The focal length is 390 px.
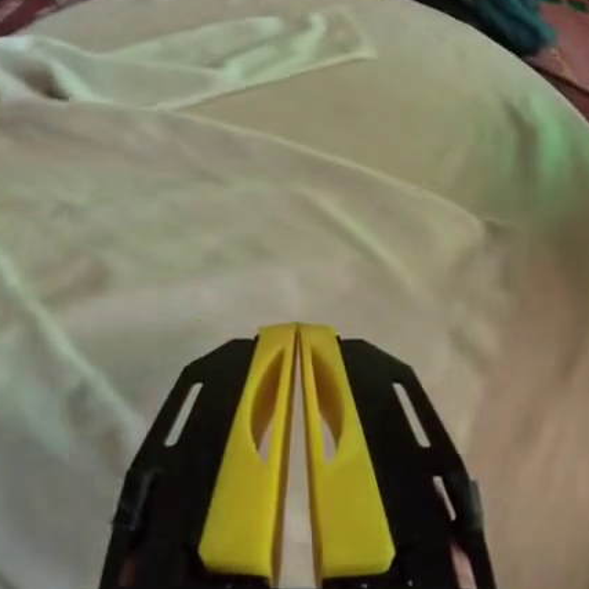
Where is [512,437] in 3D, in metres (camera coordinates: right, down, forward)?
(0.136, 0.086, 0.208)

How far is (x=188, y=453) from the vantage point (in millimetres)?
75

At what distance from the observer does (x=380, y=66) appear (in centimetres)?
35.3

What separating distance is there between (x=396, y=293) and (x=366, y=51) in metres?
0.281

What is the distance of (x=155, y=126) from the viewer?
0.315 m

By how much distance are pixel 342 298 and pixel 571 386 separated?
171 millimetres

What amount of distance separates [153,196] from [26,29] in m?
0.475

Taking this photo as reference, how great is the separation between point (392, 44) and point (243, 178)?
0.250 meters

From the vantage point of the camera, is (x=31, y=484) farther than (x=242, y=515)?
Yes

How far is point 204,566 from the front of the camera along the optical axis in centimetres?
5.4

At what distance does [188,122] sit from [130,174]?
0.071 metres

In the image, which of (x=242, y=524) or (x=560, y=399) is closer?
(x=242, y=524)

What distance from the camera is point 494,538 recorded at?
0.182 m

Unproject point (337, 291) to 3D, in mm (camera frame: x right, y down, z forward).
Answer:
(27, -2, 247)

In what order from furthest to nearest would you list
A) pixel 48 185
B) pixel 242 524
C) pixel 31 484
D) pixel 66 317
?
pixel 48 185
pixel 66 317
pixel 31 484
pixel 242 524

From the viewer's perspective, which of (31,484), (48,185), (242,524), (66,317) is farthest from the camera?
(48,185)

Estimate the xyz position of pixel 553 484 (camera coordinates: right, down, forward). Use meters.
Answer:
(0.166, 0.116, 0.194)

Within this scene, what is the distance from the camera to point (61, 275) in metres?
0.245

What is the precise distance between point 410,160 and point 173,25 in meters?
0.336

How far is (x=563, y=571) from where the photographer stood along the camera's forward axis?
0.559ft

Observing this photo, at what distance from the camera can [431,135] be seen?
1.018 feet

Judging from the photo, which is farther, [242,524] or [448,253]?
[448,253]

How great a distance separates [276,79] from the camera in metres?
0.341
